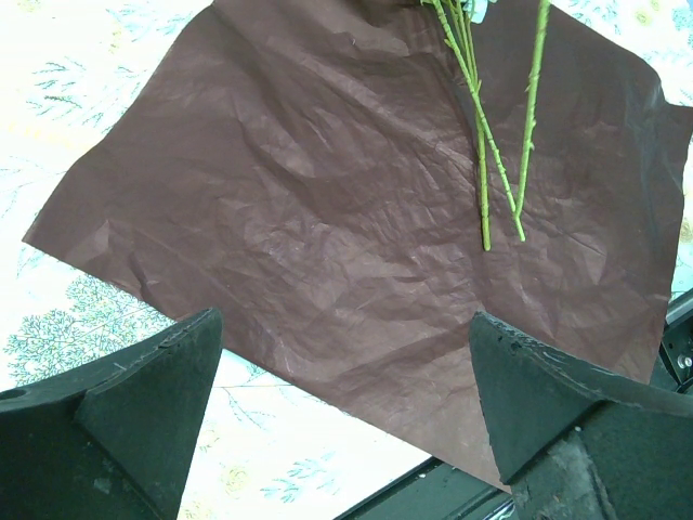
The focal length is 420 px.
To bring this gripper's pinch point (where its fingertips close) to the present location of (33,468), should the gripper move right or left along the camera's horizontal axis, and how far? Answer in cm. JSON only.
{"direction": "left", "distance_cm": 4.4}

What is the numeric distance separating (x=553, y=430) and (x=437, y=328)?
0.970 feet

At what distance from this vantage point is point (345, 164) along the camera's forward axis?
15.19 inches

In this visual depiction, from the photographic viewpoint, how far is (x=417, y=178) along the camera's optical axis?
406 millimetres

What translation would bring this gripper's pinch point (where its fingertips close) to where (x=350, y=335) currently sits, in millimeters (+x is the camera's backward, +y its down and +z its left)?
(-205, 40, -4)

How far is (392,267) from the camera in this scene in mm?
379

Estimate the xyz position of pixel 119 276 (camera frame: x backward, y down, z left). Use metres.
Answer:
(-0.310, 0.009, 0.169)

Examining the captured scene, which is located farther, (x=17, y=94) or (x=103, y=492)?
(x=17, y=94)

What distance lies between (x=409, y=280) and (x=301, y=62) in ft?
0.74

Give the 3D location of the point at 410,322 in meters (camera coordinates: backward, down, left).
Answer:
(-0.373, 0.051, -0.055)

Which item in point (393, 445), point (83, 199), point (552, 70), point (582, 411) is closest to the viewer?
point (582, 411)

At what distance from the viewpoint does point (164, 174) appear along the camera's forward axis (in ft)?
1.10

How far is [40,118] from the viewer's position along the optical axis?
31.6cm

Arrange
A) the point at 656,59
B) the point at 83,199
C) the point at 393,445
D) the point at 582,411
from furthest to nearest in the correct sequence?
1. the point at 656,59
2. the point at 393,445
3. the point at 83,199
4. the point at 582,411

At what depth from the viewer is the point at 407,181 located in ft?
1.32

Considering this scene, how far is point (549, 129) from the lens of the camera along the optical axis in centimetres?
46.8

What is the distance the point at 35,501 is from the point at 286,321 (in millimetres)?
276

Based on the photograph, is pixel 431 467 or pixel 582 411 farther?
pixel 431 467

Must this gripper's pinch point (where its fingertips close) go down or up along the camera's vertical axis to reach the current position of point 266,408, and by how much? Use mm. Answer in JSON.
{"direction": "down", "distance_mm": 92}

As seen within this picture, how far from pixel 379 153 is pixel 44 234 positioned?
279mm

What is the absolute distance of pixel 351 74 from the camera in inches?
15.97

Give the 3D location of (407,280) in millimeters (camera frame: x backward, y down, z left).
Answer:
(-381, 14, -54)

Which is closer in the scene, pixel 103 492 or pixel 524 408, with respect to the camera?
pixel 103 492

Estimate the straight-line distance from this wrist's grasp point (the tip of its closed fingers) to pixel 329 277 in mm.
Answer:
211

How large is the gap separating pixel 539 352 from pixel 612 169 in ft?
1.57

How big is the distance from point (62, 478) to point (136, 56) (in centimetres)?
37.2

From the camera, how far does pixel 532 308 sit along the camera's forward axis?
1.361ft
